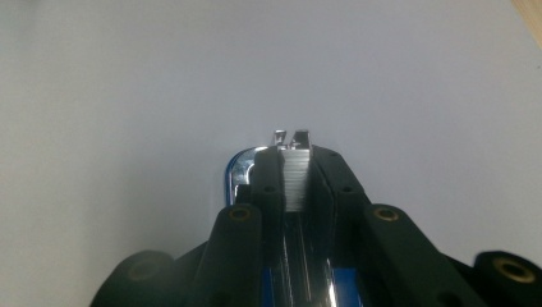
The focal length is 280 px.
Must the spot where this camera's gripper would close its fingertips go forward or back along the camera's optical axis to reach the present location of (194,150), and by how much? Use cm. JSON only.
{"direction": "forward", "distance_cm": 3.7}

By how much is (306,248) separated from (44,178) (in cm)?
13.5

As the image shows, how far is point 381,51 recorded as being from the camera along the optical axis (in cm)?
18.8

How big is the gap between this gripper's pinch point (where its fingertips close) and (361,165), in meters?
0.059

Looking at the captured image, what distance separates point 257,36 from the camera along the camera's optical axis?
18.4 cm

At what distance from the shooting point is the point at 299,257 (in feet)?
0.293

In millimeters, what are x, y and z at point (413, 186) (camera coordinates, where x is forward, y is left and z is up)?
(152, -78, -18)

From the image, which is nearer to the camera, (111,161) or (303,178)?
(303,178)

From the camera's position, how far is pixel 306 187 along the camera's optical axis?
9.4cm

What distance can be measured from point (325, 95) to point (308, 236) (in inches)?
4.06

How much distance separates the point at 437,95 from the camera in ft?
0.581

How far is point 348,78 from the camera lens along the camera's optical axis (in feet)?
0.579

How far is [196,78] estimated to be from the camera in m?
0.168

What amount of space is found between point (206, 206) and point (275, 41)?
115 millimetres

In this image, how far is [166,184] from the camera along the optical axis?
0.142 m

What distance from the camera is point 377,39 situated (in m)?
0.192

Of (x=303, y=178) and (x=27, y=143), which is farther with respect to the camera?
(x=27, y=143)

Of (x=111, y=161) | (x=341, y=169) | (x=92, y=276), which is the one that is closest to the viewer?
(x=341, y=169)

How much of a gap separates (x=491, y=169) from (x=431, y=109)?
48 mm

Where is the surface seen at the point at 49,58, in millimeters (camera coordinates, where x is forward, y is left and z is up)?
(166, 133, 57)

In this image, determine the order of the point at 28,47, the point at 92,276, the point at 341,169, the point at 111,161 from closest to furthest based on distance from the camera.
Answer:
the point at 341,169
the point at 92,276
the point at 111,161
the point at 28,47

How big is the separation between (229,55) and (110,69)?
7.2 centimetres

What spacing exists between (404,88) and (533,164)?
86 millimetres

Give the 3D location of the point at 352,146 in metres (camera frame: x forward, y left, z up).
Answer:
(0.158, -0.046, 0.004)

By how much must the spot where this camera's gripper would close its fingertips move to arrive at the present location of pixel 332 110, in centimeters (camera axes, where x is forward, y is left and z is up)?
(5.4, -2.9, 3.2)

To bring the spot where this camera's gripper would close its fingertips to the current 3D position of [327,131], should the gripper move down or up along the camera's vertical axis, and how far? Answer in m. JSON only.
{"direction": "up", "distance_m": 0.019}

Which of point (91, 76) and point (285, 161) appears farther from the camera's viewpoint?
point (91, 76)
